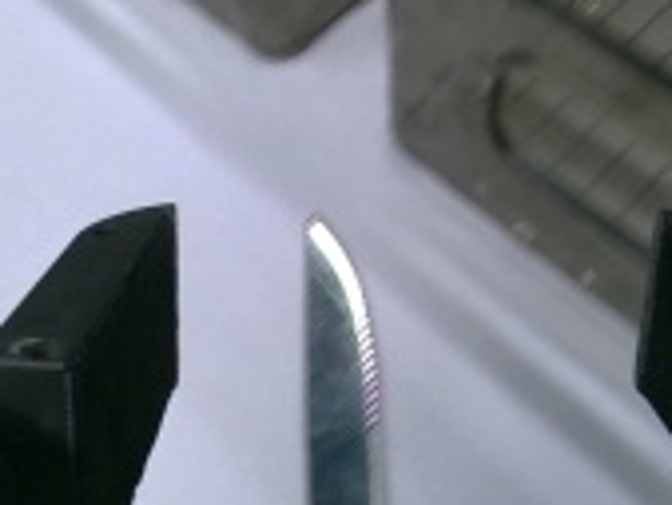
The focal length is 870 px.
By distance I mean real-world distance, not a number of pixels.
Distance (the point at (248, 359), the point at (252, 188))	4.6 cm
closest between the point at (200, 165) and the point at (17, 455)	the point at (17, 455)
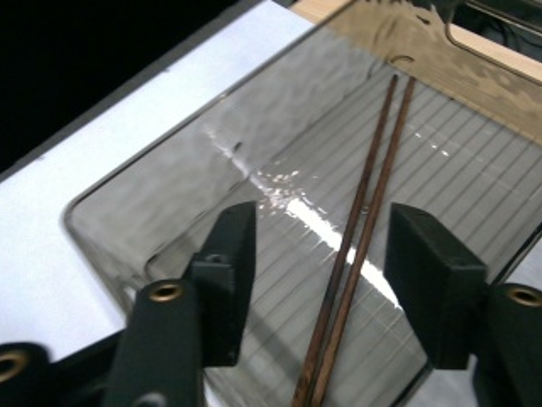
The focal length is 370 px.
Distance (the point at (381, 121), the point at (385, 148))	2.4 cm
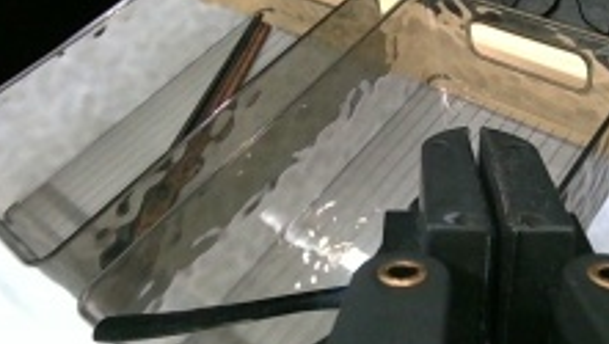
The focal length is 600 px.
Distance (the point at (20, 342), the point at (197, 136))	16.2 cm
